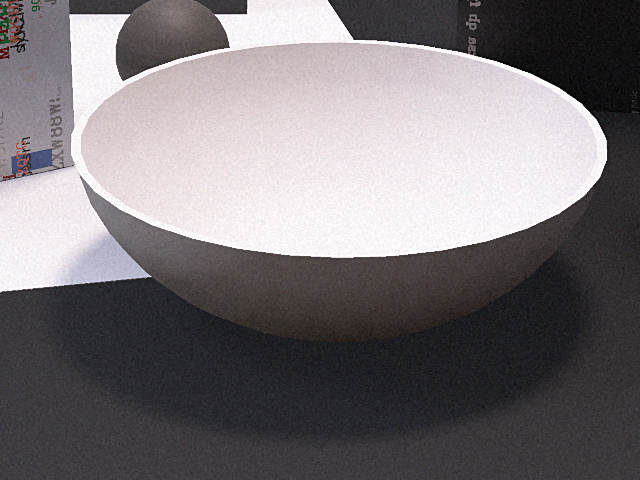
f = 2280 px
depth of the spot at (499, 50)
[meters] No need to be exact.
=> 0.86 m
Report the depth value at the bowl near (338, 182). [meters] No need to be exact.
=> 0.77 m
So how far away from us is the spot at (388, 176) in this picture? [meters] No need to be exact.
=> 0.77 m
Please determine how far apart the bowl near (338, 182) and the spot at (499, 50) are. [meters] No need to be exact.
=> 0.12 m
